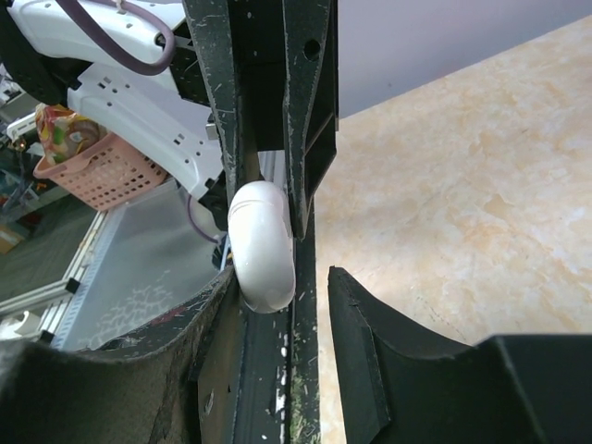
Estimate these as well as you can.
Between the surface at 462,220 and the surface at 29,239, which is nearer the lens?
The surface at 462,220 is closer.
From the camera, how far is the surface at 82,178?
Roughly 85.5 cm from the viewpoint.
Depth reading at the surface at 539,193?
About 42.2 cm.
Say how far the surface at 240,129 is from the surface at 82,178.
Estimated: 84.6 cm.
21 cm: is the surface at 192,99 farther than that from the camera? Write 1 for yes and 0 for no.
1
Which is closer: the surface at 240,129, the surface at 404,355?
Going with the surface at 404,355.
